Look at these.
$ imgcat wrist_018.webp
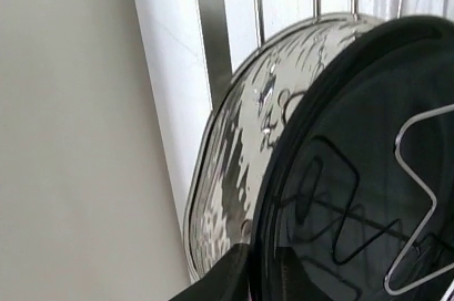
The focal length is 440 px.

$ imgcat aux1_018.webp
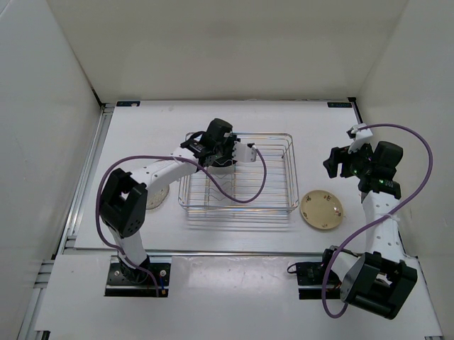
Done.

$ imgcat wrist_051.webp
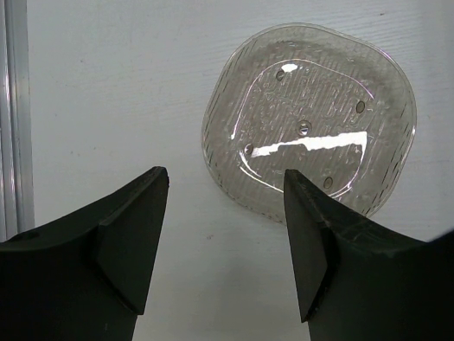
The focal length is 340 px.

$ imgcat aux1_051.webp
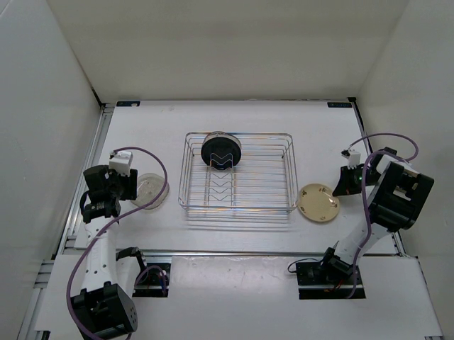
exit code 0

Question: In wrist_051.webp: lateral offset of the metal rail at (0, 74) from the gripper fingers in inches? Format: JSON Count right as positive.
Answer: {"right_in": -8.9}

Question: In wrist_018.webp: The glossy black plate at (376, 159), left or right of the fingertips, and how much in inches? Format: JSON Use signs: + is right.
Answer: {"right_in": 1.7}

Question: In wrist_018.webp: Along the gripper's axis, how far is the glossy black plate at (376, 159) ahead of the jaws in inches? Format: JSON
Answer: {"answer_in": 1.5}

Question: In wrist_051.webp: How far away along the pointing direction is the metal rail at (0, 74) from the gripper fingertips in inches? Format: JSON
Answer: {"answer_in": 6.8}

